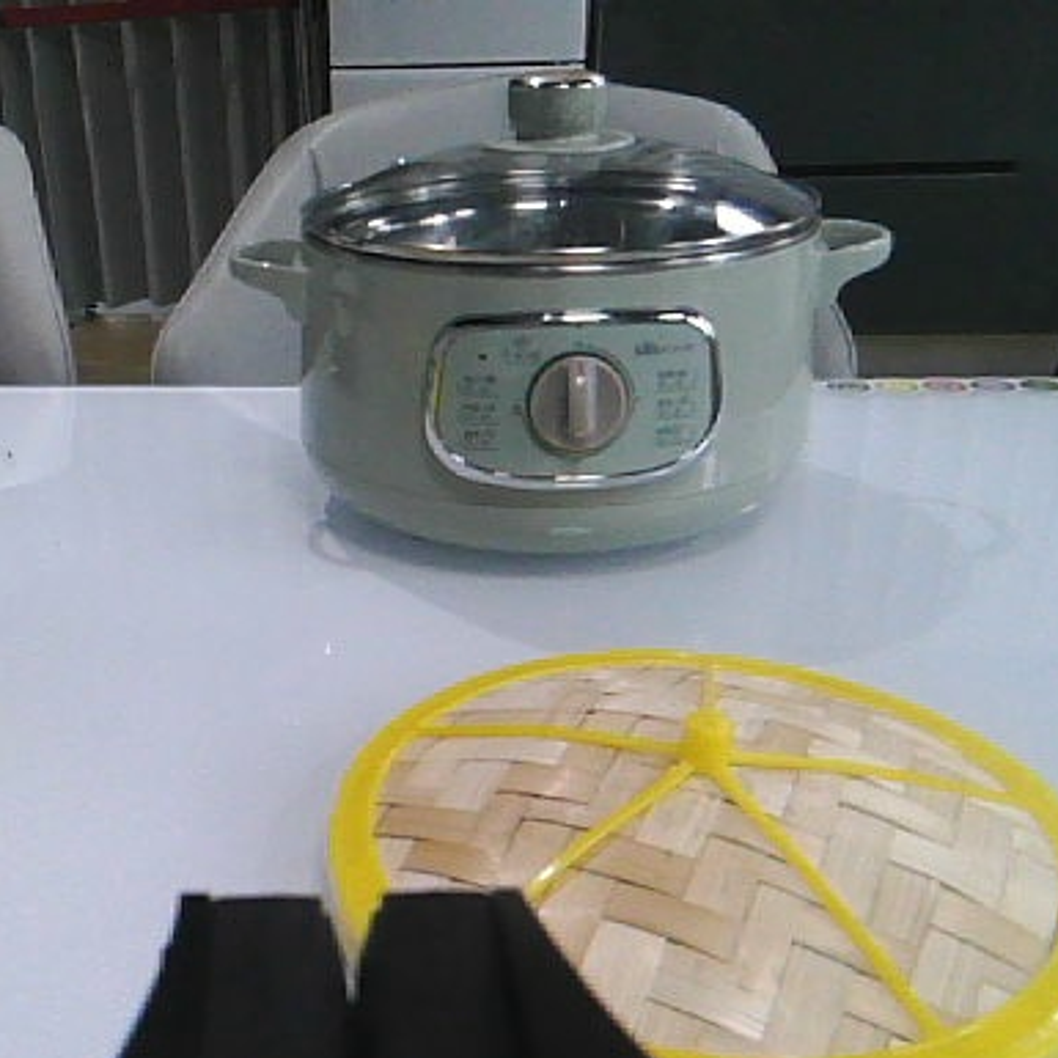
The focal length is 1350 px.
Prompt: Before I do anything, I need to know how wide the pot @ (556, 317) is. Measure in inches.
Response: 9.8 inches

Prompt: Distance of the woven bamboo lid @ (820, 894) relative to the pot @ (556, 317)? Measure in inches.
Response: 10.7 inches

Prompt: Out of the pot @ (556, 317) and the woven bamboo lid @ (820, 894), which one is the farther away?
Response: the pot

